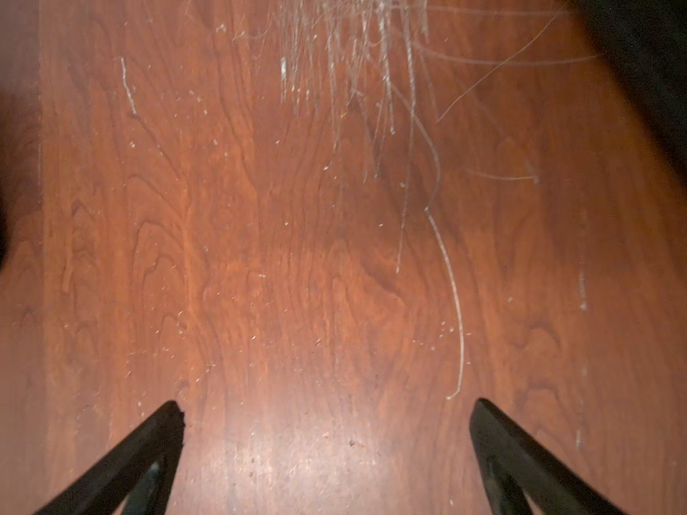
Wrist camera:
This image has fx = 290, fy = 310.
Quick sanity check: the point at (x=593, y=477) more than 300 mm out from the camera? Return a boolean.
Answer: False
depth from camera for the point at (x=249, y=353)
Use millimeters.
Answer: I'd say 211 mm.
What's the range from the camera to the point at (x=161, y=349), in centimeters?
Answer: Estimated at 22.3 cm.
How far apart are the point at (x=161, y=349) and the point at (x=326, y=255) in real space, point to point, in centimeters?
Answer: Best guess: 15.1 cm.
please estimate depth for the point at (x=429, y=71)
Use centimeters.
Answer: Maybe 19.5 cm.
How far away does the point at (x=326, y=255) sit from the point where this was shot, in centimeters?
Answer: The point at (x=326, y=255) sits about 20.3 cm away.
